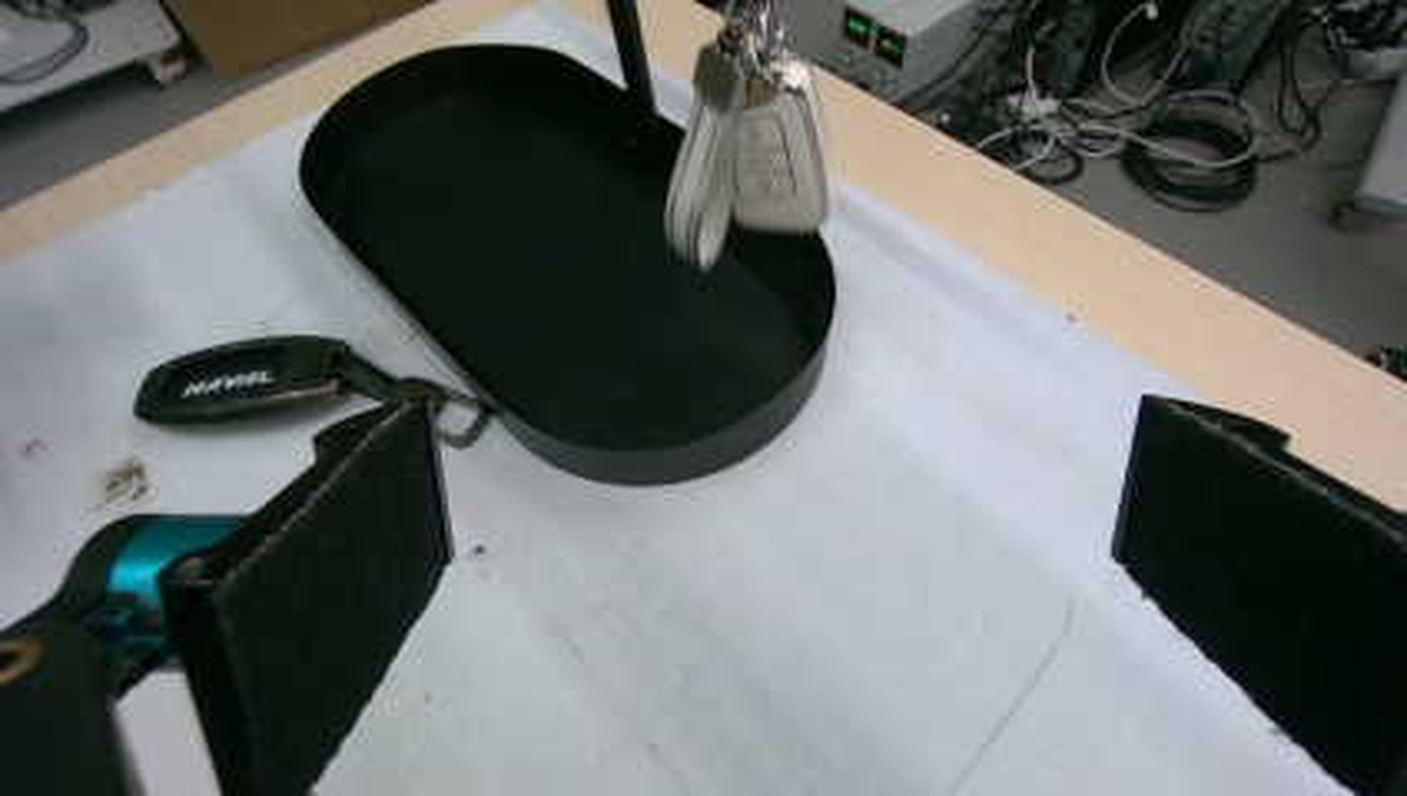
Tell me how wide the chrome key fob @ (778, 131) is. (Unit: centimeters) roughly 2.8 cm
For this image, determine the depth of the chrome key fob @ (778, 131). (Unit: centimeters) roughly 22.4 cm
